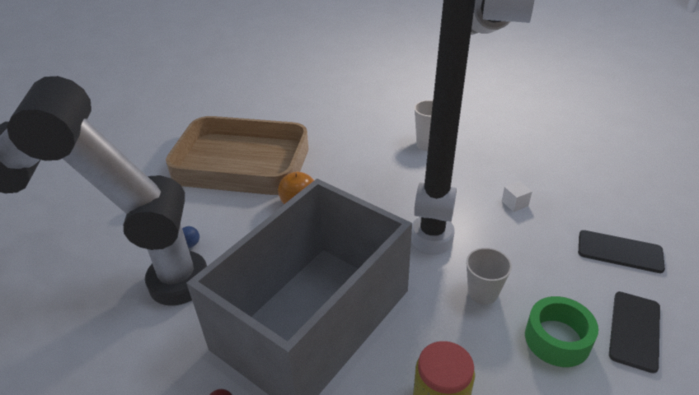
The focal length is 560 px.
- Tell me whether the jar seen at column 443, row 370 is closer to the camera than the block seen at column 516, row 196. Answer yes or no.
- yes
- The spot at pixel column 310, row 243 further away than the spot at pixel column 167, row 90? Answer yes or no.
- no
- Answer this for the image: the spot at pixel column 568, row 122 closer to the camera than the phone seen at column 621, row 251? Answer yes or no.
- no
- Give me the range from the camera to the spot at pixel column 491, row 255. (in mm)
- 986 millimeters
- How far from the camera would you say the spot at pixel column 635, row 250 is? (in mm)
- 1062 millimeters
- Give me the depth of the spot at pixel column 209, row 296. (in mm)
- 796 millimeters
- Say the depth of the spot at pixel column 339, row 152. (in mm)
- 1341 millimeters
